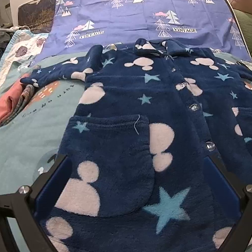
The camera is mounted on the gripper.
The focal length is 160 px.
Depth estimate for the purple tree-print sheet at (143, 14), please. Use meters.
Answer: Roughly 0.832 meters.
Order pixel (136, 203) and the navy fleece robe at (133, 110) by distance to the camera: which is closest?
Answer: Pixel (136, 203), by the look of it.
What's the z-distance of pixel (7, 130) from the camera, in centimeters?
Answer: It's roughly 31.8 centimeters from the lens.
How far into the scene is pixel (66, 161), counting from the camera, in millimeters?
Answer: Roughly 103 millimeters.
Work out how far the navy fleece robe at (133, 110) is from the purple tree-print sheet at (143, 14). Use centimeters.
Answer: Roughly 91.9 centimeters.
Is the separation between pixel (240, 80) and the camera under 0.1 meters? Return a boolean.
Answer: False
